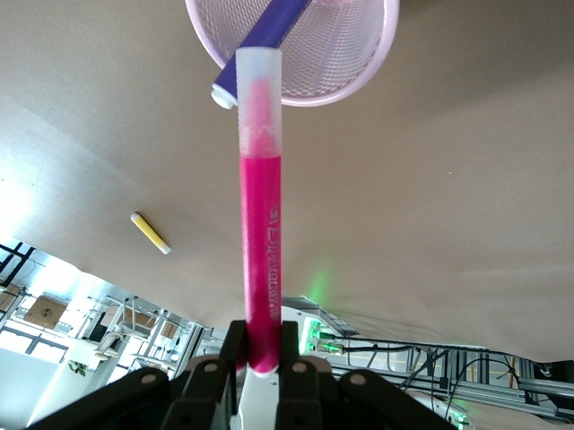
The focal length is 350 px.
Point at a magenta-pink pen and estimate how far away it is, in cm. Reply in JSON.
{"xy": [257, 63], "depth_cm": 11.2}
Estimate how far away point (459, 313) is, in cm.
57.5
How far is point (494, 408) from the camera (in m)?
1.181
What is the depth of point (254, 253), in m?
0.131
